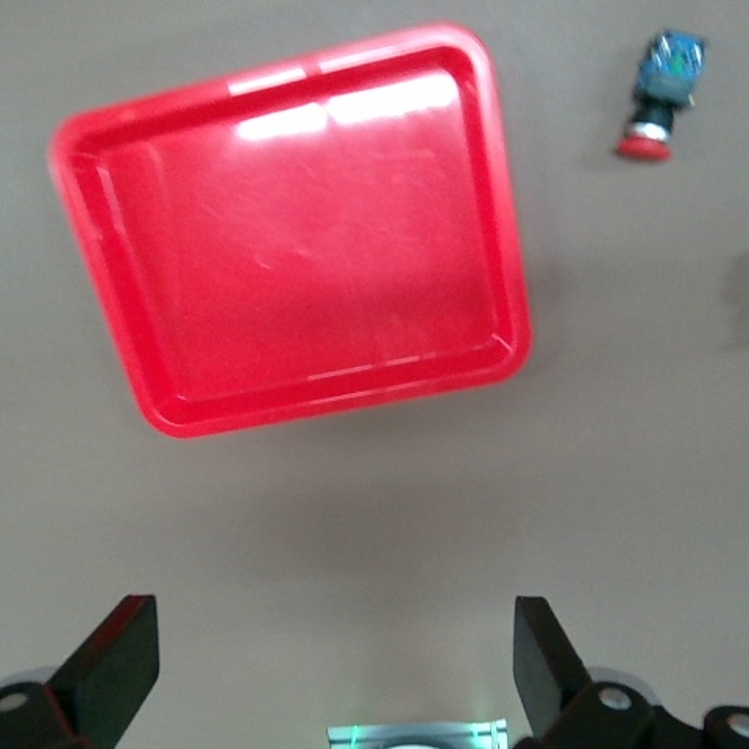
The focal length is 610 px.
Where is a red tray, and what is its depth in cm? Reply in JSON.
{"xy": [297, 227], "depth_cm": 48.3}
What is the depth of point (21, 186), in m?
0.484
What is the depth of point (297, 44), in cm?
44.0
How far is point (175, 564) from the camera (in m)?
0.599
